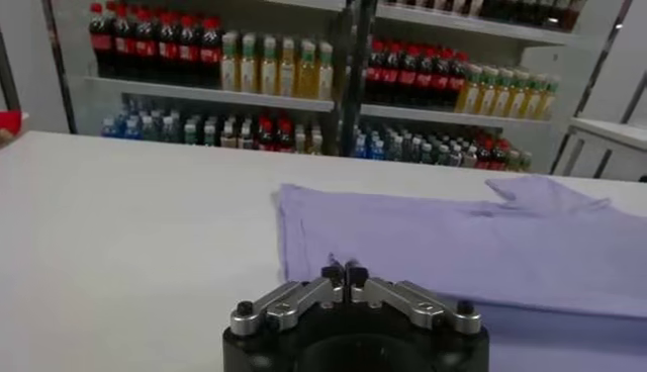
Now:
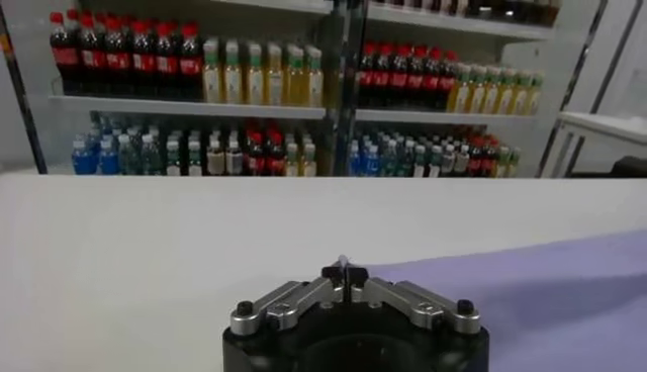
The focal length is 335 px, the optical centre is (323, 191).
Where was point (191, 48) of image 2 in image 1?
[211, 38]
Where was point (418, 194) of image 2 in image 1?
[374, 173]
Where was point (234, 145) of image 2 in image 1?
[246, 131]
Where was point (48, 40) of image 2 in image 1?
[87, 28]
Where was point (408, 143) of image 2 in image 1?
[415, 140]
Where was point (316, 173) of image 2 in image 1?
hidden
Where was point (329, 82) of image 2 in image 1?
[338, 77]
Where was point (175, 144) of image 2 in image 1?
[192, 127]
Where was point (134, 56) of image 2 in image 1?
[160, 44]
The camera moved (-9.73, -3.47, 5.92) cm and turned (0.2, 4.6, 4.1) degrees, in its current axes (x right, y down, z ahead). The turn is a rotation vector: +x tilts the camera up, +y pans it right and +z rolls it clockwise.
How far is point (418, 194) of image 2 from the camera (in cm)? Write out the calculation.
Match in image 1: (374, 173)
Lens distortion: small
Corrected for the turn = (374, 173) rotated by (-0.2, -4.6, -4.1) degrees = (345, 172)
Parallax in x = 345 - 418 = -73 px
Pixels from centre = 345 - 323 = 22 px
Depth = (focal length · move right - pixels from centre · move ahead) / parallax = (335 · (-9.73) - 22 · 5.92) / (-73) = (-3259.55 - 130.24) / (-73) = -3389.79 / (-73) = 46.4 cm
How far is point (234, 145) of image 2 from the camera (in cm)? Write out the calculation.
Match in image 1: (246, 131)
Lens distortion: small
Corrected for the turn = (246, 131) rotated by (-0.2, -4.6, -4.1) degrees = (213, 138)
Parallax in x = 213 - 234 = -21 px
Pixels from centre = 213 - 323 = -110 px
Depth = (focal length · move right - pixels from centre · move ahead) / parallax = (335 · (-9.73) - (-110) · 5.92) / (-21) = (-3259.55 - (-651.2)) / (-21) = -2608.35 / (-21) = 124.2 cm
